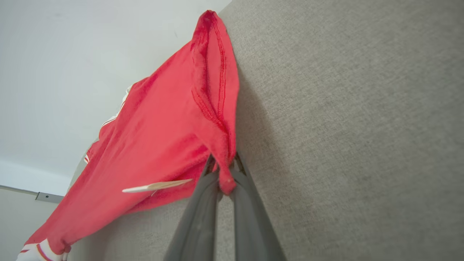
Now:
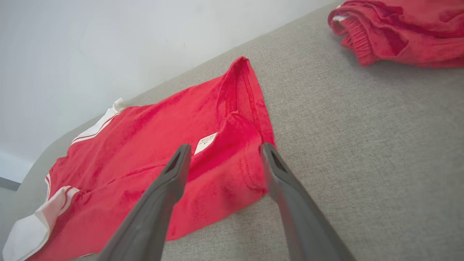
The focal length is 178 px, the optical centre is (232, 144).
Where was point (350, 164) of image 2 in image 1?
[310, 51]
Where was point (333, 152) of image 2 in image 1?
[295, 49]
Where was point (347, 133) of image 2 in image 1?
[307, 30]
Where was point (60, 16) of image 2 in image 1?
[66, 35]
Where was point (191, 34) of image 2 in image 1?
[178, 20]
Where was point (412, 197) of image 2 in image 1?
[368, 53]
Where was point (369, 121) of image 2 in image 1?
[325, 12]
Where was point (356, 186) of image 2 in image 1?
[317, 65]
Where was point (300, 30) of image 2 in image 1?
out of view
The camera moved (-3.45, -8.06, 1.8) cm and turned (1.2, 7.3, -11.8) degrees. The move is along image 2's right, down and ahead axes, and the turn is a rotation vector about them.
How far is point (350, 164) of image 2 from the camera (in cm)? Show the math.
Match in image 1: (310, 51)
Lens distortion: small
With the camera's turn undone = (310, 51) rotated by (-1.2, -7.3, 11.8) degrees = (299, 75)
Parallax in y = 75 − 164 = -89 px
Pixels from centre = 75 − 144 = -69 px
Depth = (focal length × move down − pixels from centre × move ahead) ÷ parallax = (178 × (-8.06) − (-69) × 1.8) ÷ (-89) = (-1434.68 − (-124.2)) ÷ (-89) = -1310.48 ÷ (-89) = 14.7 cm
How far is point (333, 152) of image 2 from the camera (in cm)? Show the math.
Match in image 1: (295, 49)
Lens distortion: small
With the camera's turn undone = (295, 49) rotated by (-1.2, -7.3, 11.8) degrees = (287, 69)
Parallax in y = 69 − 152 = -83 px
Pixels from centre = 69 − 144 = -75 px
Depth = (focal length × move down − pixels from centre × move ahead) ÷ parallax = (178 × (-8.06) − (-75) × 1.8) ÷ (-83) = (-1434.68 − (-135)) ÷ (-83) = -1299.68 ÷ (-83) = 15.7 cm
